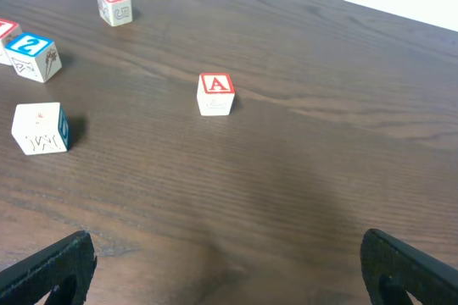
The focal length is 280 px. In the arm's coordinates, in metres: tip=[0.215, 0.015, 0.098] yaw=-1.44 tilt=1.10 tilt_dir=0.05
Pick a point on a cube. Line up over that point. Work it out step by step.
Cube: pixel (32, 51)
Spot straight below the gripper: below the picture
Offset right in the picture ≈ -0.164 m
Offset up in the picture ≈ 0.189 m
Picture right, in the arm's axes = (cos(yaw), sin(yaw)) = (cos(-1.44), sin(-1.44)) = (0.130, -0.991)
Picture up, in the arm's axes = (-sin(yaw), cos(yaw)) = (0.991, 0.130)
Move = offset right * picture right + offset up * picture up = -0.164 * (0.130, -0.991) + 0.189 * (0.991, 0.130) = (0.166, 0.187) m
New position = tip + move = (0.215, 0.015) + (0.166, 0.187) = (0.381, 0.202) m
Distance to move = sqrt(0.166^2 + 0.187^2) = 0.250 m
Lined up already (within 0.02 m)? 0.250 >= 0.02, so no
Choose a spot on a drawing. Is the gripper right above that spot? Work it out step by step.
Drawing: pixel (120, 13)
Spot straight below the gripper: below the picture
Offset right in the picture ≈ -0.116 m
Offset up in the picture ≈ 0.306 m
Picture right, in the arm's axes = (cos(yaw), sin(yaw)) = (cos(-1.44), sin(-1.44)) = (0.130, -0.991)
Picture up, in the arm's axes = (-sin(yaw), cos(yaw)) = (0.991, 0.130)
Move = offset right * picture right + offset up * picture up = -0.116 * (0.130, -0.991) + 0.306 * (0.991, 0.130) = (0.288, 0.155) m
New position = tip + move = (0.215, 0.015) + (0.288, 0.155) = (0.503, 0.170) m
Distance to move = sqrt(0.288^2 + 0.155^2) = 0.327 m
Lined up (within 0.02 m)? 0.327 >= 0.02, so no
